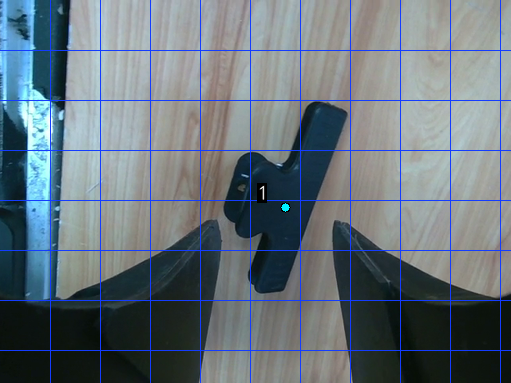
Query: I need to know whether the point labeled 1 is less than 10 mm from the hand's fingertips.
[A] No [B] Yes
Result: [A] No
